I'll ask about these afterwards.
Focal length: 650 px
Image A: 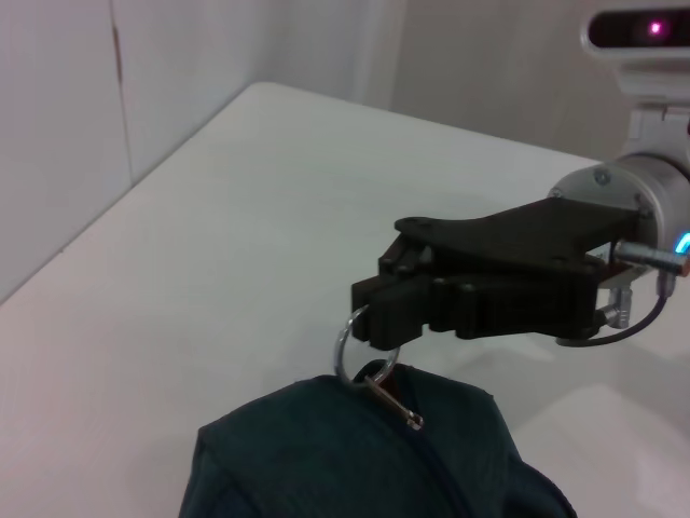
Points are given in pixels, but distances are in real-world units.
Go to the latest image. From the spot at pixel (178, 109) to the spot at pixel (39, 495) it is 0.367 metres.
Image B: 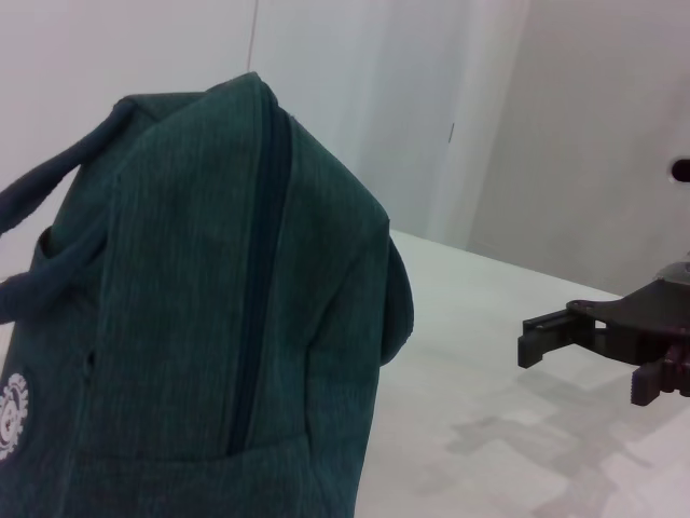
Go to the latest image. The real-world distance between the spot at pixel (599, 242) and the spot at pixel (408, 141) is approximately 0.547 metres.
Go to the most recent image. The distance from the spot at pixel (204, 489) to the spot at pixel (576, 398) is 0.375 metres.
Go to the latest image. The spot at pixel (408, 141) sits 1.099 metres from the camera.
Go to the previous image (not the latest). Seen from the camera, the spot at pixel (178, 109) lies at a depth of 0.617 metres.
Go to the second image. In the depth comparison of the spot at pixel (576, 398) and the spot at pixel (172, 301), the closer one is the spot at pixel (172, 301).
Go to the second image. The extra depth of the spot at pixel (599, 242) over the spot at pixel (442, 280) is 0.643 metres.
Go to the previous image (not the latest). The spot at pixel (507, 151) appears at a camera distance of 0.721 metres.
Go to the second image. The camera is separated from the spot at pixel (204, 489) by 0.228 metres.
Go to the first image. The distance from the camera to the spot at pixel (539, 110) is 1.279 metres.
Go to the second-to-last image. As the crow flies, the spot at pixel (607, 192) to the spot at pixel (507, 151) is 0.409 metres.
